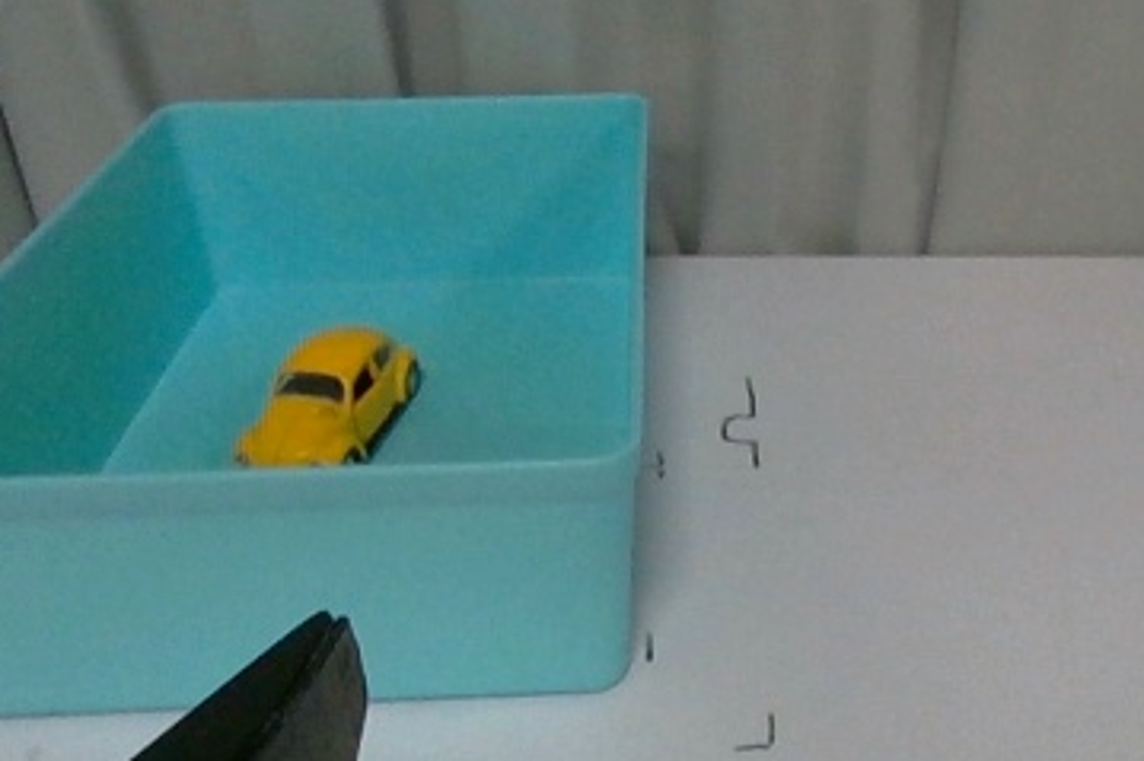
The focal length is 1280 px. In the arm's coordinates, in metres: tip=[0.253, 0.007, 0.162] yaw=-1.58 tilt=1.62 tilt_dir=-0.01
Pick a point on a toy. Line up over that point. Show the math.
Toy: at (333, 396)
Going straight down, the gripper lands: below the image
Offset right in the image ≈ -0.167 m
Offset up in the image ≈ 0.356 m
Image right, in the arm's axes = (cos(yaw), sin(yaw)) = (cos(-1.58), sin(-1.58)) = (-0.009, -1.000)
Image up, in the arm's axes = (-sin(yaw), cos(yaw)) = (1.000, -0.009)
Move = offset right × image right + offset up × image up = -0.167 × (-0.009, -1.000) + 0.356 × (1.000, -0.009) = (0.358, 0.164) m
Goal = tip + move = (0.253, 0.007) + (0.358, 0.164) = (0.611, 0.171) m
Distance to move = √(0.358² + 0.164²) = 0.394 m
Lined up already (within 0.02 m)? 0.394 ≥ 0.02, so no
